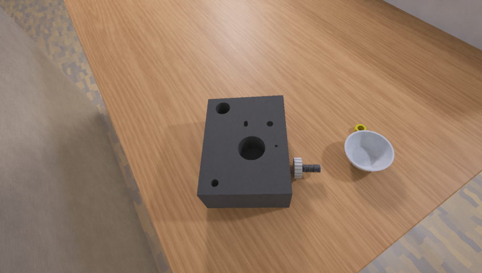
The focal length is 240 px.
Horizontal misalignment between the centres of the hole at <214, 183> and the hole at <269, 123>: 6 inches
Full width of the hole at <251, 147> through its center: 2 inches
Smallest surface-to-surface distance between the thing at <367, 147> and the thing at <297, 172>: 2 inches
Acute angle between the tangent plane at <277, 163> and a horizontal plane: 0°
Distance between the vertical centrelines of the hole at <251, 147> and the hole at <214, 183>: 3 inches
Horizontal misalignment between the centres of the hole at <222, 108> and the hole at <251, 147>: 4 inches
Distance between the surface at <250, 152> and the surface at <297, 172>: 4 inches
